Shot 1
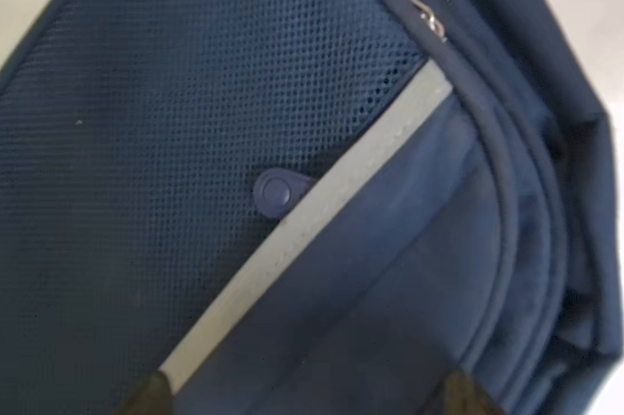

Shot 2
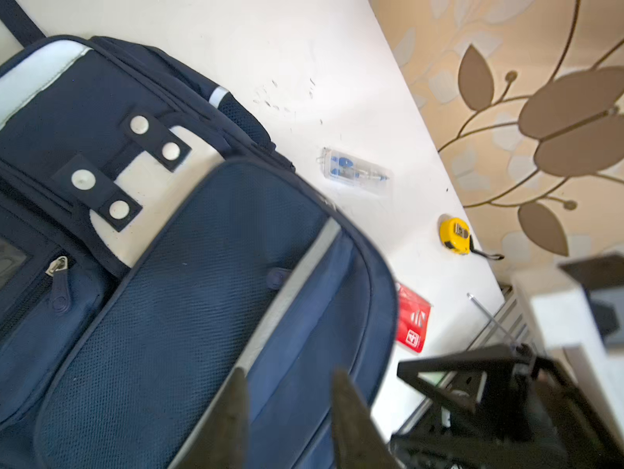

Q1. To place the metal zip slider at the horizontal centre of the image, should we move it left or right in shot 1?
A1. left

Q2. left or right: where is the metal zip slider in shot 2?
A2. left

